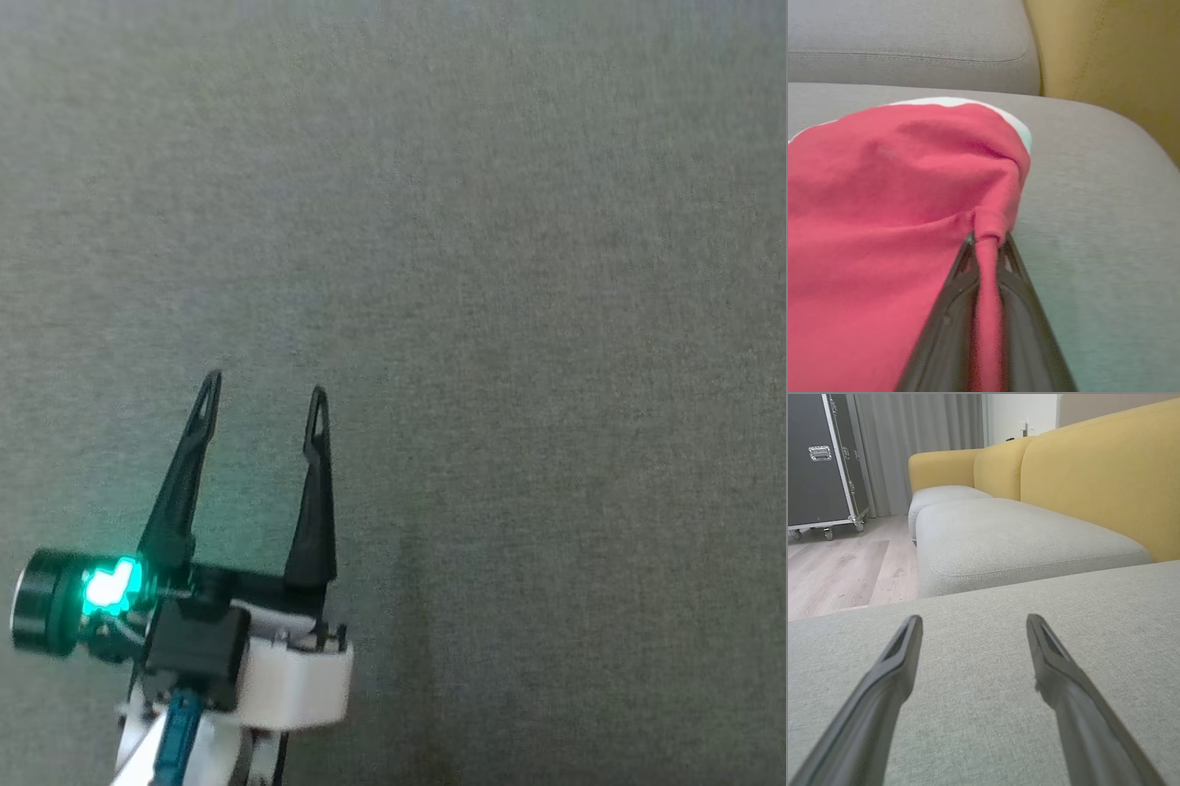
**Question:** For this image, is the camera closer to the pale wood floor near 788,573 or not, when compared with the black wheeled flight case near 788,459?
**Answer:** Yes

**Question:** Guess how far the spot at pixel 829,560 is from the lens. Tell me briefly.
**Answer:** Close to 1.81 meters.

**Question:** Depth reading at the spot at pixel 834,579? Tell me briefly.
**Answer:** Roughly 1.49 meters.

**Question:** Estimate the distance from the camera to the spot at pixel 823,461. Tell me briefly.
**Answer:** Somewhere near 2.11 meters.

